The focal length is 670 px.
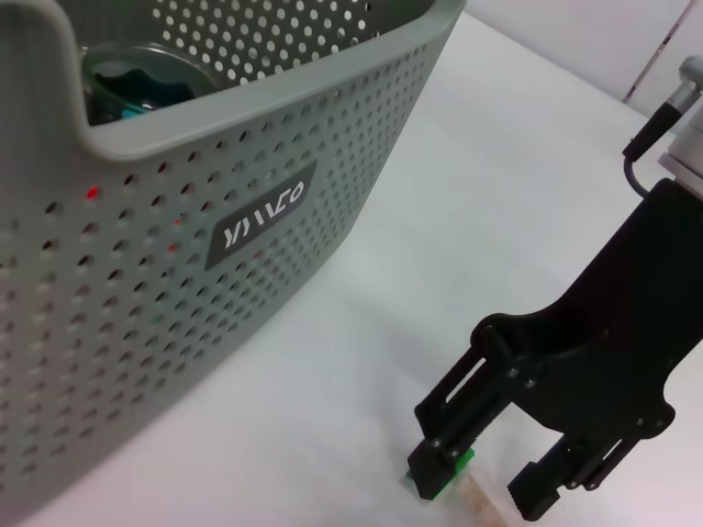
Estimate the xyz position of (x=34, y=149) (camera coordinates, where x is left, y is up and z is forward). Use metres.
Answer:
(0.055, 0.021, 0.121)

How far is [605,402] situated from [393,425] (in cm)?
10.7

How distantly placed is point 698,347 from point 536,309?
12.2cm

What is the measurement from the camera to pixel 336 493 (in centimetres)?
27.5

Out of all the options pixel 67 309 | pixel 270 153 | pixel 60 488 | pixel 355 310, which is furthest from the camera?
pixel 355 310

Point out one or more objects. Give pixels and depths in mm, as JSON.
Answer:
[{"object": "bin wall", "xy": [132, 286], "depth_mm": 180}]

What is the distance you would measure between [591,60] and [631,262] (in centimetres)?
64.3

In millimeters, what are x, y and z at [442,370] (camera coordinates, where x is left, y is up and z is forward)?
(-50, -53, 347)

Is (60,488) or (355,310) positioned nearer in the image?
(60,488)

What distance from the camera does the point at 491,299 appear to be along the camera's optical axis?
0.406 metres

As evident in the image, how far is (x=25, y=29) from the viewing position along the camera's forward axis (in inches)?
3.89

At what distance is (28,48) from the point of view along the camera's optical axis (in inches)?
4.04

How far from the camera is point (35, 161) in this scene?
0.123 metres

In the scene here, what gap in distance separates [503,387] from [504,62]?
1.875 ft

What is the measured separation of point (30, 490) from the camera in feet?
0.698

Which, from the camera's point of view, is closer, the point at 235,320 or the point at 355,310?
the point at 235,320

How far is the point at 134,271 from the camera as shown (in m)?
0.176

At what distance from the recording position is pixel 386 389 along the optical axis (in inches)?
12.78
